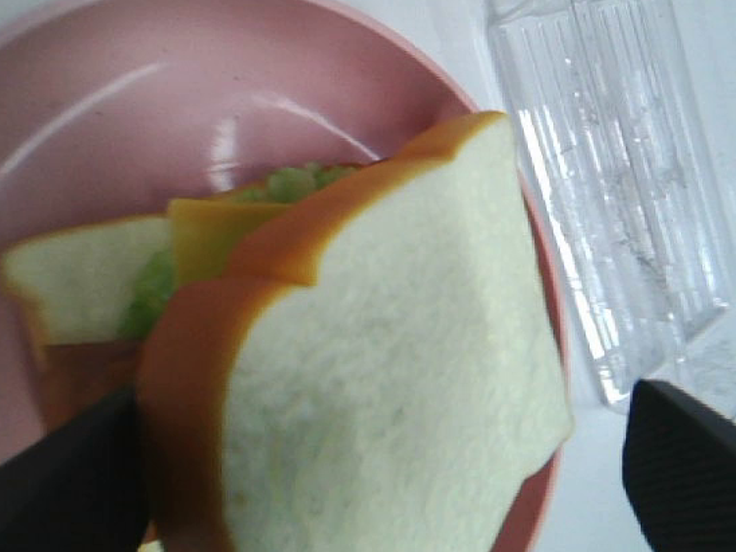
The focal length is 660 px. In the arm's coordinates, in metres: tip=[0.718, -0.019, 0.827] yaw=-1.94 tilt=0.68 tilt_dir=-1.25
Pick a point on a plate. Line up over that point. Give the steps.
Plate: pixel (141, 92)
Going straight down, the gripper lands at: (224, 375)
Error right in the picture: about -0.026 m
Error up in the picture: about 0.079 m
Picture right, in the arm's axes = (cos(yaw), sin(yaw)) = (cos(-1.94), sin(-1.94)) = (-0.361, -0.933)
Picture up, in the arm's axes = (-sin(yaw), cos(yaw)) = (0.933, -0.361)
Move = error right * picture right + error up * picture up = -0.026 * (-0.361, -0.933) + 0.079 * (0.933, -0.361) = (0.083, -0.004) m
Goal = tip + move = (0.718, -0.019) + (0.083, -0.004) = (0.801, -0.023) m
Length of the move = sqrt(0.083^2 + (-0.004)^2) = 0.083 m
Lined up before the move (within 0.02 m)? 0.083 >= 0.02, so no
